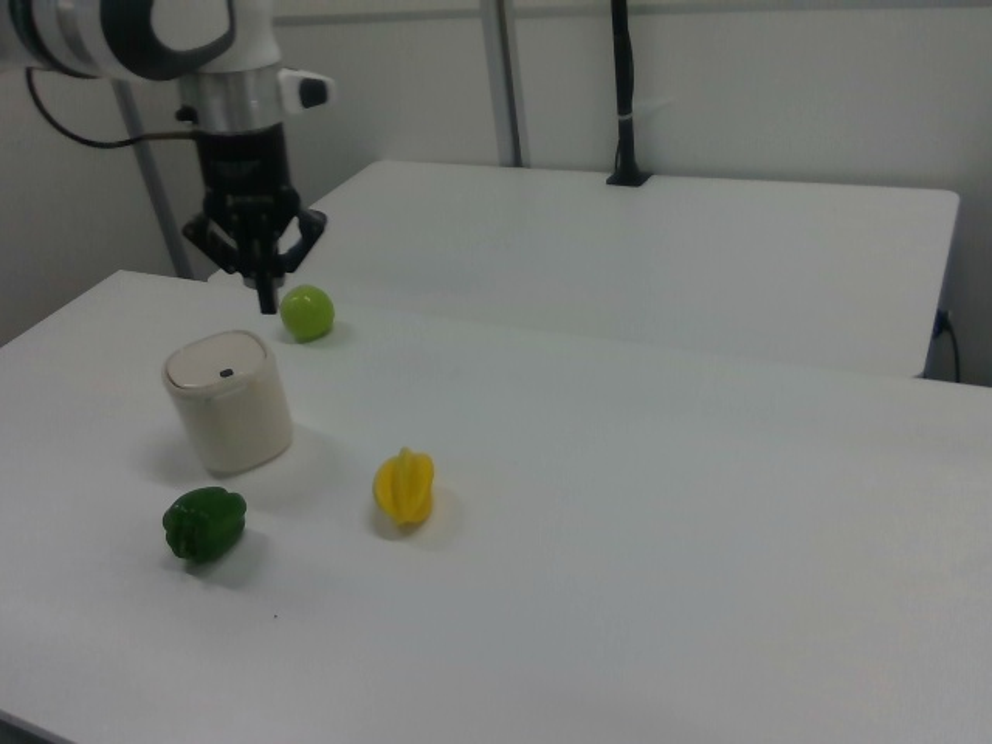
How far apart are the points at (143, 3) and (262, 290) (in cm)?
29.2
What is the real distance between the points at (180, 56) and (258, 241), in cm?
20.6
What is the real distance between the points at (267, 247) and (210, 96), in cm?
14.5
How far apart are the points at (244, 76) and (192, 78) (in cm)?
4.0
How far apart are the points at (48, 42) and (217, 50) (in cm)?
11.7
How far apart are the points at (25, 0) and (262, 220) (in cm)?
24.5
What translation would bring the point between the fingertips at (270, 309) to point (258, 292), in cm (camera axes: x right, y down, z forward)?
-0.6, -1.4, -2.2
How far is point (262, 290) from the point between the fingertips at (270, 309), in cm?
2.8
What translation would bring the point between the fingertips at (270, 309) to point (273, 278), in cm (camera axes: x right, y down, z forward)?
1.0, -2.7, -3.0
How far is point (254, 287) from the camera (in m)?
0.879
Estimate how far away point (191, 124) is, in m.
0.777
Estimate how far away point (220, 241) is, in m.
0.866
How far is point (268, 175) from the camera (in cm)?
80.5
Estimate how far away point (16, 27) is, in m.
0.688
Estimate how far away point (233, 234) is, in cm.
84.1
